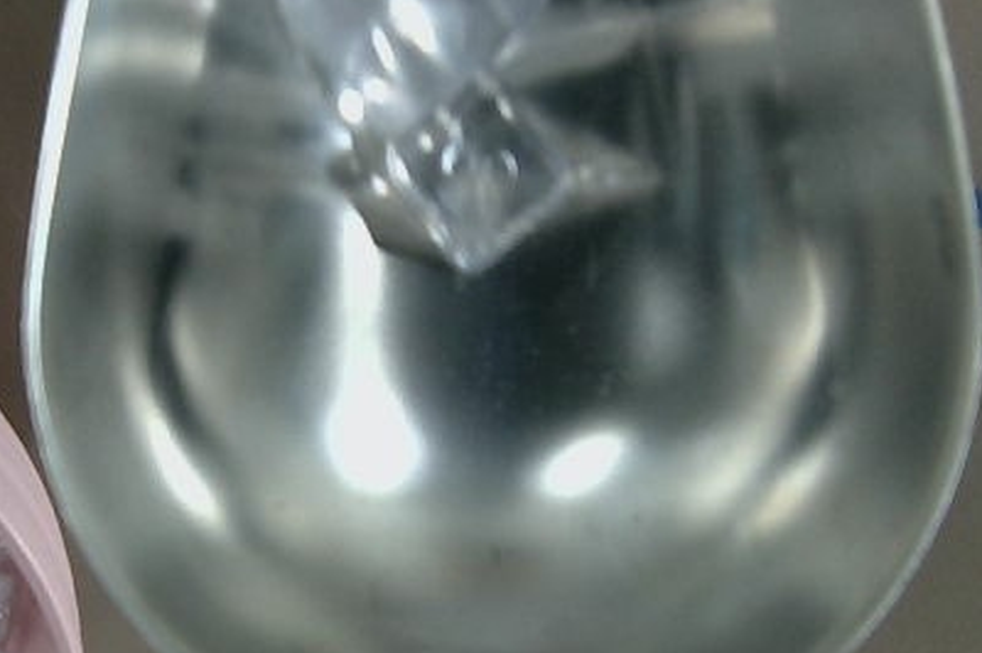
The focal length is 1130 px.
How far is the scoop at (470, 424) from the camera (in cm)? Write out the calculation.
True span ≈ 11.9 cm
Opposite edges: (33, 424), (973, 424)
Apparent span = 973 − 33 = 940 px
Distance from the camera = focal length × true span ÷ apparent span = 1130 × 11.9 ÷ 940 = 14.3 cm
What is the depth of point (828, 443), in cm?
14.4
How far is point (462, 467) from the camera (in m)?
0.146
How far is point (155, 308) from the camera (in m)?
0.147
